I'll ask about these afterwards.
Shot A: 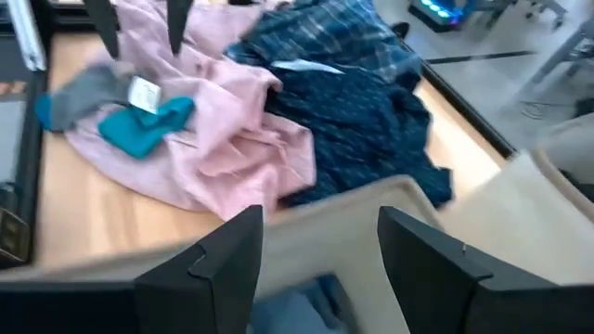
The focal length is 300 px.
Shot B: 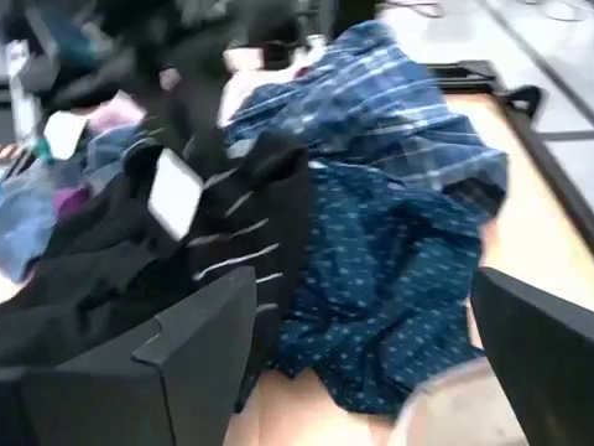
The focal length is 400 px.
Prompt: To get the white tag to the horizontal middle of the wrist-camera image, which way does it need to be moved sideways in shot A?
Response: right

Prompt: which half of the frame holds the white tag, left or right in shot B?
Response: left

